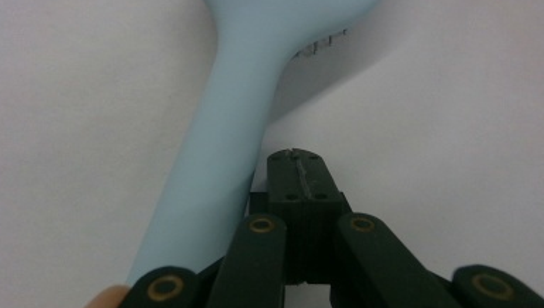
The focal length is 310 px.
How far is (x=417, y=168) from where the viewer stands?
0.387ft

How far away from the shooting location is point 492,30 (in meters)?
0.13

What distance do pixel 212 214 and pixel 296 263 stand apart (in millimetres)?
32

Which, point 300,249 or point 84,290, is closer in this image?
point 300,249

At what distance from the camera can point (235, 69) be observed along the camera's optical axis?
0.10 m

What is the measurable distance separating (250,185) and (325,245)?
1.11 inches

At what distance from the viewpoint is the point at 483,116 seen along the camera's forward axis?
123 millimetres

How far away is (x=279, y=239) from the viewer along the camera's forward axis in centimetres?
6.4

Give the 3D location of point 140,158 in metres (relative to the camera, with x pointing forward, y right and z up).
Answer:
(0.114, -0.049, -0.002)

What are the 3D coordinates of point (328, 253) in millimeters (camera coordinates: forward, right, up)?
(76, 14, -25)

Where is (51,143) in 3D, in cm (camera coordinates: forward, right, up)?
(11.4, -8.4, 0.4)

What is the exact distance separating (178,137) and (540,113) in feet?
0.47

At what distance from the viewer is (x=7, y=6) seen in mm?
125

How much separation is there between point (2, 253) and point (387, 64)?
16.1cm

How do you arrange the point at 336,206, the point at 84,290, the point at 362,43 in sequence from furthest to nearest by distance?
the point at 362,43, the point at 84,290, the point at 336,206

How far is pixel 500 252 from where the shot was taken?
0.11 metres

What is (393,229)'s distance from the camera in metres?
0.11

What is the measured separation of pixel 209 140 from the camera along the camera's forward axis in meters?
0.10

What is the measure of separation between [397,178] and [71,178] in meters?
0.12

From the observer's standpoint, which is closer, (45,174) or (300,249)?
(300,249)

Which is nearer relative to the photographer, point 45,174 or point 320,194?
point 320,194

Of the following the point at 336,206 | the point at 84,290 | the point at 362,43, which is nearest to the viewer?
the point at 336,206

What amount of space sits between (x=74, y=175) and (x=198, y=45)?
69 millimetres
